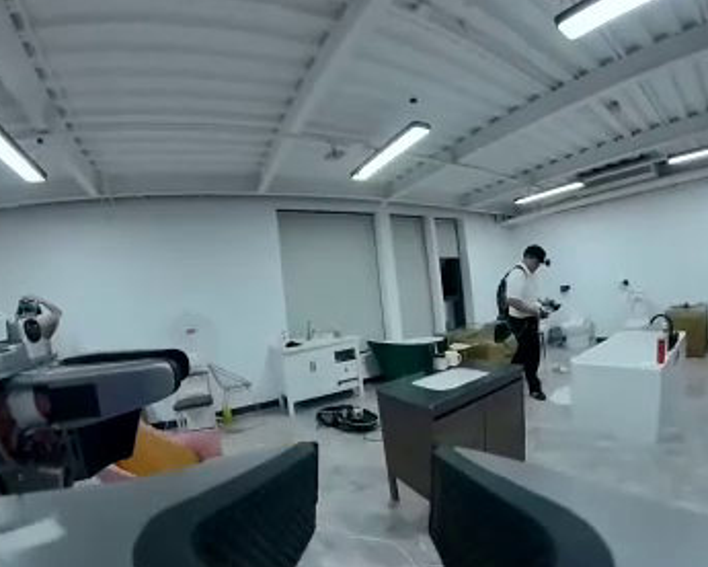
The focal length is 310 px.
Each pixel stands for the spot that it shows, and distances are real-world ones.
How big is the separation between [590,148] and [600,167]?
726 mm

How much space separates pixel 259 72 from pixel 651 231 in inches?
217.86

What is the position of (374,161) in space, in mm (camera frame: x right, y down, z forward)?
(191, -1198, 2935)

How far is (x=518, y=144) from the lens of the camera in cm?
334.9

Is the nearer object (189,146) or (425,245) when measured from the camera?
(189,146)

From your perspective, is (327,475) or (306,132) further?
(306,132)

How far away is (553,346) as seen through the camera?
16.828ft

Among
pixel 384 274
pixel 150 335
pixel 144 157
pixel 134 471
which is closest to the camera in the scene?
pixel 134 471

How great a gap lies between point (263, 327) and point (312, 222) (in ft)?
5.279

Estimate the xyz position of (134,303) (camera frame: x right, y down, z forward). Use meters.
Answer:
(-2.562, 0.196, 3.229)

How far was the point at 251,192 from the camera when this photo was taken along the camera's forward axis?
145.31 inches

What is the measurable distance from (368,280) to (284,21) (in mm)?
3546

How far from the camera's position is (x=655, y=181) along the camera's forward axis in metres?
3.286

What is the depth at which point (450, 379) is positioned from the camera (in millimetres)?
1691

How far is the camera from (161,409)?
10.218 ft

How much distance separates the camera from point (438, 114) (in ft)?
8.891

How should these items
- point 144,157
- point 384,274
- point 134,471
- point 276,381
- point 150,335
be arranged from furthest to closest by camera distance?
1. point 384,274
2. point 276,381
3. point 150,335
4. point 144,157
5. point 134,471

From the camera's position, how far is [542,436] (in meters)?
2.066

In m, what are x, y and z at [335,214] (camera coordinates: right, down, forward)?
(-0.277, -1.018, 4.544)

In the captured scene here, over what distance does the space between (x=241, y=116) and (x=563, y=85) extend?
280.4 cm

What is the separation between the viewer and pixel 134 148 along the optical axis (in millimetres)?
2572

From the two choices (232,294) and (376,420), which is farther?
(232,294)

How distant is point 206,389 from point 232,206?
2.256 metres
